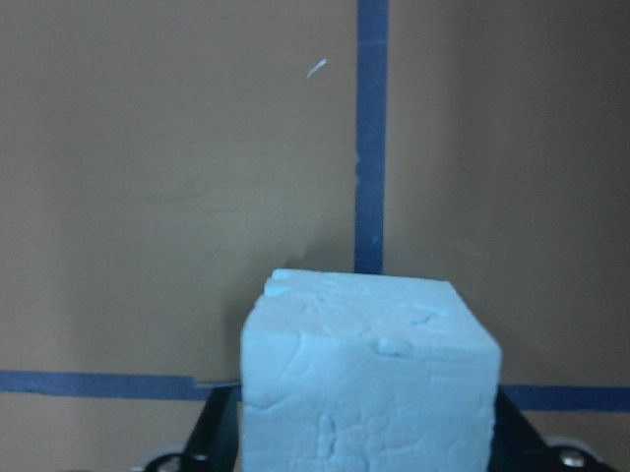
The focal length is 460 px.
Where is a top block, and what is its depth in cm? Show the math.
Pixel: (370, 371)
Endpoints: (241, 370), (498, 370)
Span in the image = 498 - 241 = 257 px
True span ~ 5.7 cm
Depth = focal length * true span / span in the image = 460 * 5.7 / 257 = 10.2 cm
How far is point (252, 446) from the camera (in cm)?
10.7
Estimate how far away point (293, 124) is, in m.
0.153
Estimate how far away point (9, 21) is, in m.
0.153
